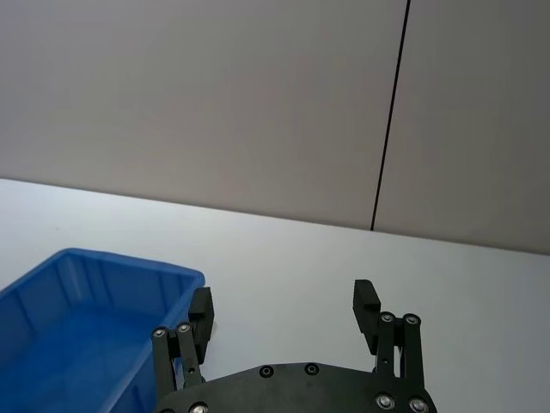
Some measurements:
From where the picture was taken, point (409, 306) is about 16 in away.
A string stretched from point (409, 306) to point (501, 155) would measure 10 in.
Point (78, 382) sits 12 in from the camera.
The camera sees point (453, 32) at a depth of 16 in.
